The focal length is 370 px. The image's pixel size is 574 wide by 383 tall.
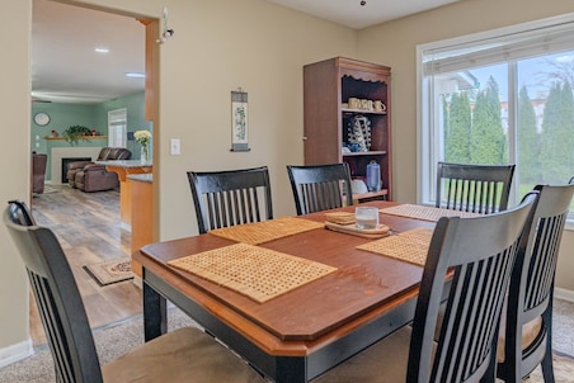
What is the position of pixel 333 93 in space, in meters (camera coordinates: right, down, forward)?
(0.40, -0.85, 3.14)

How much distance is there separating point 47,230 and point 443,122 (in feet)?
10.9

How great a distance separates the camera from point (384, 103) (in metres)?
3.57

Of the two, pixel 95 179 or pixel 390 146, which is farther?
pixel 95 179

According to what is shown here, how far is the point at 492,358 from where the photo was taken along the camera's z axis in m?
1.08

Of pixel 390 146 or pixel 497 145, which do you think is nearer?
pixel 497 145

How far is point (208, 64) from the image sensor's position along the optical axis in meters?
2.79

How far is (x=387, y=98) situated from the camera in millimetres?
3532

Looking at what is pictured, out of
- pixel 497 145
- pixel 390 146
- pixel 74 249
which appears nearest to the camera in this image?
pixel 497 145

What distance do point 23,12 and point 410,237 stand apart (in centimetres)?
233

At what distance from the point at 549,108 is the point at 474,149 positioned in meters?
0.63

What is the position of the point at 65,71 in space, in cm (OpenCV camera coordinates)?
(-375, -206, 642)

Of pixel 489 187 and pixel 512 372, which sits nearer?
pixel 512 372

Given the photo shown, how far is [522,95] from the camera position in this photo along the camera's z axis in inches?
111

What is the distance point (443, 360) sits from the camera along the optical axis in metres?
0.89

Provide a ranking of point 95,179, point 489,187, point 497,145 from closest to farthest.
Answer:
1. point 489,187
2. point 497,145
3. point 95,179

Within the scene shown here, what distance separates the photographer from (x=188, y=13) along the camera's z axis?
266 cm

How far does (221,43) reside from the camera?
285 centimetres

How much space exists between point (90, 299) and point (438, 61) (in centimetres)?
346

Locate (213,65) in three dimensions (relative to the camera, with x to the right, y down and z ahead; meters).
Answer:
(-0.55, -0.97, 2.82)

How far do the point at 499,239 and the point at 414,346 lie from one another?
30 cm

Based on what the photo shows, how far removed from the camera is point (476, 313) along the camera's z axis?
36.0 inches

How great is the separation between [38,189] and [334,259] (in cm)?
936
